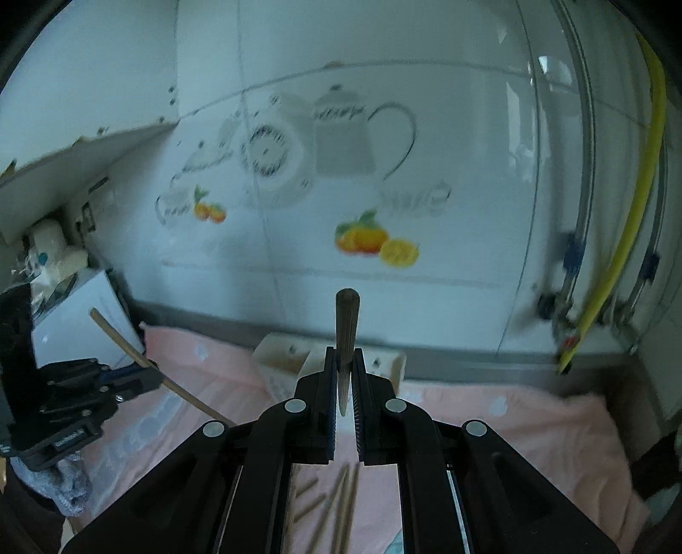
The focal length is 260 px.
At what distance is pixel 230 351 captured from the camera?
0.442 metres

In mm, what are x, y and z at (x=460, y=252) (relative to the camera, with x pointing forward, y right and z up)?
(276, 137, 42)

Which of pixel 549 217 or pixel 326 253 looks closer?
pixel 549 217

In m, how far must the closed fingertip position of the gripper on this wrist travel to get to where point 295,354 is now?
0.258

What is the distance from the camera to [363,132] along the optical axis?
0.237m

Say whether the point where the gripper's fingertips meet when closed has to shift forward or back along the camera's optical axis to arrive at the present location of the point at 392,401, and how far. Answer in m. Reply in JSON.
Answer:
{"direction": "back", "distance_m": 0.047}

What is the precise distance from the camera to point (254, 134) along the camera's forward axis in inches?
10.48

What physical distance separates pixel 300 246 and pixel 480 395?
13.33 inches

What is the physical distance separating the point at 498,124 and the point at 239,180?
1.032 feet

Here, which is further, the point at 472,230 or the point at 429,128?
the point at 472,230

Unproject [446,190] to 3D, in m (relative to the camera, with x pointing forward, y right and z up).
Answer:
(0.245, 0.111, 0.104)

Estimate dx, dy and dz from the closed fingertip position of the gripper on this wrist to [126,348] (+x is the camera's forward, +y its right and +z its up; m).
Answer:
(0.015, -0.161, -0.008)

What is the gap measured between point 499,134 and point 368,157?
143mm

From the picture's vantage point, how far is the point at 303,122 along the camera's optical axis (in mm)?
246

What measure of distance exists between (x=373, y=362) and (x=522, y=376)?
0.230 meters

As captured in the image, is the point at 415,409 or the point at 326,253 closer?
the point at 415,409

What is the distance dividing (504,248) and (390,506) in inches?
14.05

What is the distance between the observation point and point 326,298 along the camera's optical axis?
0.366m

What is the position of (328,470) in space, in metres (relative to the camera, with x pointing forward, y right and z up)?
(0.315, -0.017, -0.261)

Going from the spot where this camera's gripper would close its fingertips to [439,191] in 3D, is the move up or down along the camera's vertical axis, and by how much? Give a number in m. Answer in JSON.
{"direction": "up", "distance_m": 0.140}

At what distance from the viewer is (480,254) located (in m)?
0.269

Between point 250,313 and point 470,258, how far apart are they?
35.1cm

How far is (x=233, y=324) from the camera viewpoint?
0.450 metres

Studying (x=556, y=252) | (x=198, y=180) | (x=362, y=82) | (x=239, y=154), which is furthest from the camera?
(x=198, y=180)

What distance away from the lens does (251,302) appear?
41.7 cm

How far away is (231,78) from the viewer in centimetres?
22.8

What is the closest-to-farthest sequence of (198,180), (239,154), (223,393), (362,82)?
(362,82) → (239,154) → (198,180) → (223,393)
